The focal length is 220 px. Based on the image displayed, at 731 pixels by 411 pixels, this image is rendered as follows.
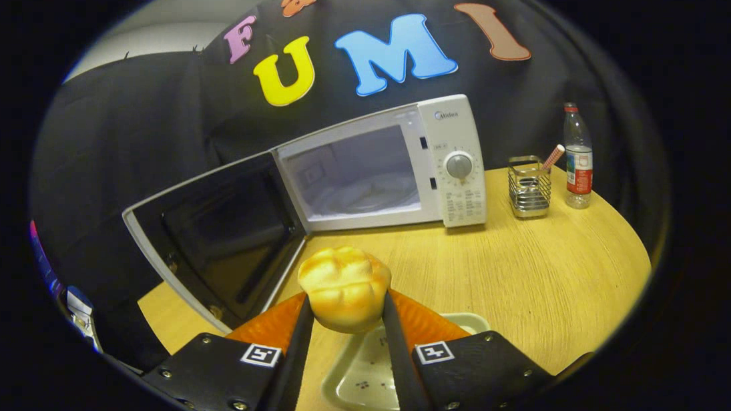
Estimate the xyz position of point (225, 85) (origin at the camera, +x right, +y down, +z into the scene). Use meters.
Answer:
(-0.680, -0.699, 0.756)

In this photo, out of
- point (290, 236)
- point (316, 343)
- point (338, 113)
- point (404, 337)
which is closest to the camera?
point (404, 337)

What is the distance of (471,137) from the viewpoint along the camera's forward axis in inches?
10.88

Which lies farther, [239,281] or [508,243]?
[508,243]

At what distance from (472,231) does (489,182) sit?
0.23 m

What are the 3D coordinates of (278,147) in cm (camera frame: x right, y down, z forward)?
(-18.1, -14.2, 42.0)

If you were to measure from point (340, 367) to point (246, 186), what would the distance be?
1.110ft

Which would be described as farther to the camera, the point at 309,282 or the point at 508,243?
the point at 508,243

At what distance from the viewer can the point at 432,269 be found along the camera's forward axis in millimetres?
302

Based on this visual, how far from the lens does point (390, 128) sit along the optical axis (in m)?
0.35

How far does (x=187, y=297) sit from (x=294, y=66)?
86.9 cm

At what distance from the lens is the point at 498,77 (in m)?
0.43

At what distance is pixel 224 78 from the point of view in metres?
0.74

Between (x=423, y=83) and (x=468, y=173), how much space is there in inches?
16.80

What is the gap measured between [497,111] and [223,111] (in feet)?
3.80

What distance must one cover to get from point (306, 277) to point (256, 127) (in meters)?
0.93

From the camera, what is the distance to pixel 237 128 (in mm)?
838

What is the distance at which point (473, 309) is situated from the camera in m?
0.22

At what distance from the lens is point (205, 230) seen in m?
0.22

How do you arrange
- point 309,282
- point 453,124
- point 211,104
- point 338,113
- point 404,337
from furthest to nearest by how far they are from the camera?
point 211,104 → point 338,113 → point 453,124 → point 309,282 → point 404,337

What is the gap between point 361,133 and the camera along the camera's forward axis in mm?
361

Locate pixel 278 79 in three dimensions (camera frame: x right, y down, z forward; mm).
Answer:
(-332, -581, 679)

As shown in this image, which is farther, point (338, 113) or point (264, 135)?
point (264, 135)
